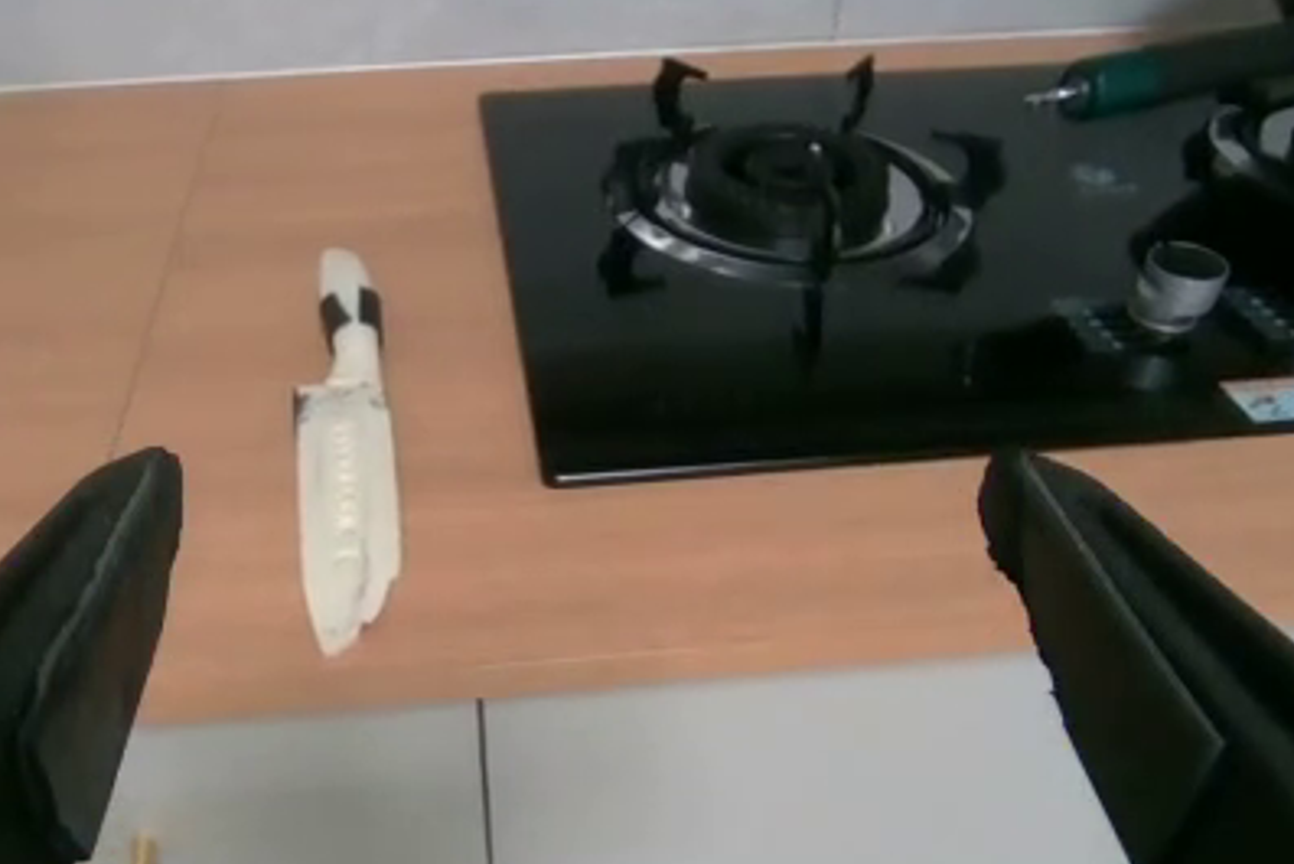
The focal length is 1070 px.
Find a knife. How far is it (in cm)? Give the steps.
Location: (343, 503)
Edges: (297, 453), (392, 448)
Size in the image = √((392 − 297)² + (453 − 448)²) = 95 px
True size ≈ 3.8 cm
Depth = focal length × true size / size in the image = 1070 × 3.8 / 95 = 42.8 cm
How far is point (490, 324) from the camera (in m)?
0.509
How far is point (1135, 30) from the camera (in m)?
0.829
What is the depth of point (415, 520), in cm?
41.7
